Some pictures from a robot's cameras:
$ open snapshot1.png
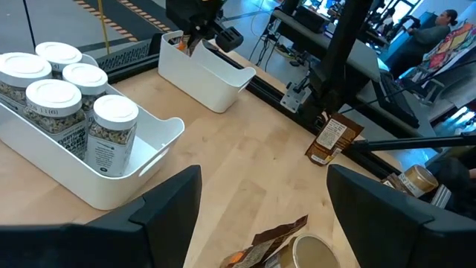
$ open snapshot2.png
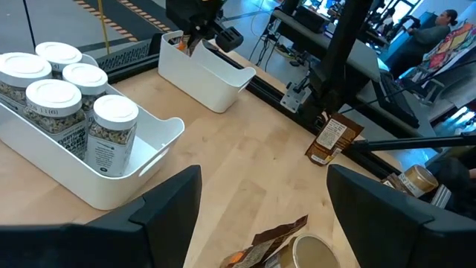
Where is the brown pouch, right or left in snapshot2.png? Right.
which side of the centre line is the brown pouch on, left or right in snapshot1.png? Right.
